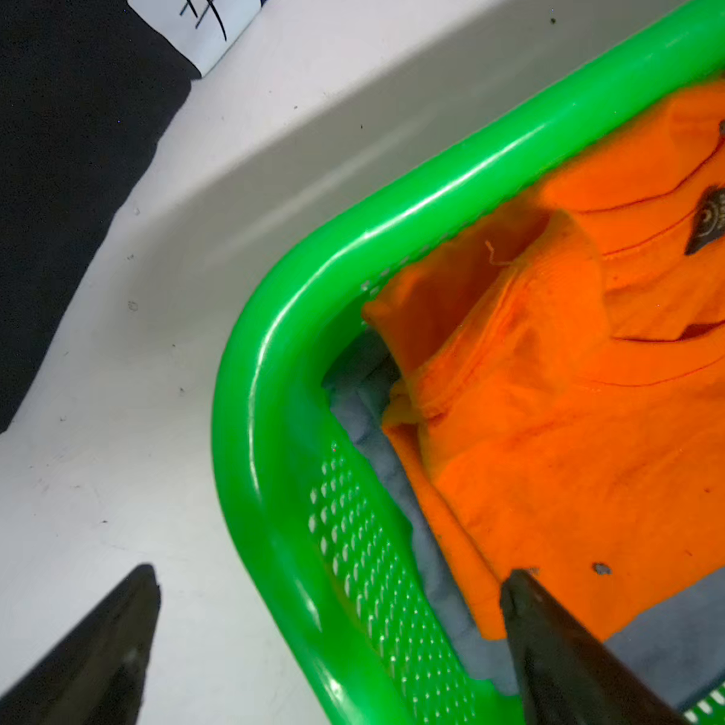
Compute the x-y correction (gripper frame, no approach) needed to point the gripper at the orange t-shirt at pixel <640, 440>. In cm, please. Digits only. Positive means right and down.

+14.1, +2.9

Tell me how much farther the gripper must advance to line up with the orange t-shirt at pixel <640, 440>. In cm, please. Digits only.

8.9

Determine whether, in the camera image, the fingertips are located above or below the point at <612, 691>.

above

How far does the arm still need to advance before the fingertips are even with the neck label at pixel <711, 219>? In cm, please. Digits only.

10.7

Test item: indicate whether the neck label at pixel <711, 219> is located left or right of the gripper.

right

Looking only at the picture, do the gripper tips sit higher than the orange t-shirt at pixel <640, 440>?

no

